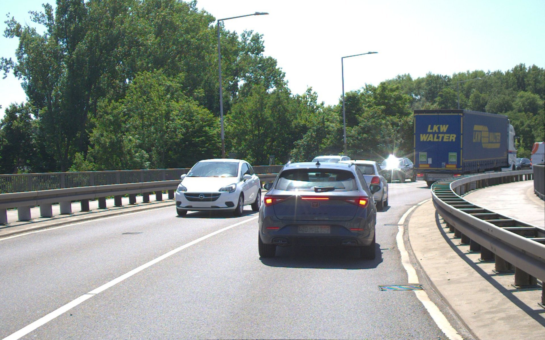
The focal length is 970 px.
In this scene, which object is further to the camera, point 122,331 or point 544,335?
point 122,331

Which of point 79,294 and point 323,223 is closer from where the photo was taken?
point 79,294

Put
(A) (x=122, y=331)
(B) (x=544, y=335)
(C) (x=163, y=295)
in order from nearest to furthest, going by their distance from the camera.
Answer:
(B) (x=544, y=335)
(A) (x=122, y=331)
(C) (x=163, y=295)

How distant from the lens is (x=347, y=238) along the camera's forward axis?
13.2 meters

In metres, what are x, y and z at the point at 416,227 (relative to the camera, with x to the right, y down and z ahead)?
(3.10, 1.28, 20.65)

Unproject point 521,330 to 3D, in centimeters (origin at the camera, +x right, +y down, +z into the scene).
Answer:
(205, 134, 796)

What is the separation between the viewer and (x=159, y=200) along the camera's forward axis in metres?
31.8

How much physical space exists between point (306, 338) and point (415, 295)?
264cm

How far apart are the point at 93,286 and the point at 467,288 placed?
429 centimetres

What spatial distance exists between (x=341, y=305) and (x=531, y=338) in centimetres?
270

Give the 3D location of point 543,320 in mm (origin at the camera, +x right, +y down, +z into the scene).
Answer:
(2304, 1296, 8223)

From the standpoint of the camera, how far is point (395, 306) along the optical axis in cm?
981

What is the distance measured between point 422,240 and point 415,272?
15.4ft

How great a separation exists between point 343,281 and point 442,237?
5774 mm

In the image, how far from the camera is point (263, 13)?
48547 millimetres

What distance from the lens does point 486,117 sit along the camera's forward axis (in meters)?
52.6

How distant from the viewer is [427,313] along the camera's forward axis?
9240 mm

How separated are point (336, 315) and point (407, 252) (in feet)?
20.4

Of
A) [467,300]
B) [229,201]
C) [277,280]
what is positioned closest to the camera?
[467,300]

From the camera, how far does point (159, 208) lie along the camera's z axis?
2797 centimetres

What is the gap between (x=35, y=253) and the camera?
1536 cm

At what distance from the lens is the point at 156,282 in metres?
11.8

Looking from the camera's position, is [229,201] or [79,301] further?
[229,201]
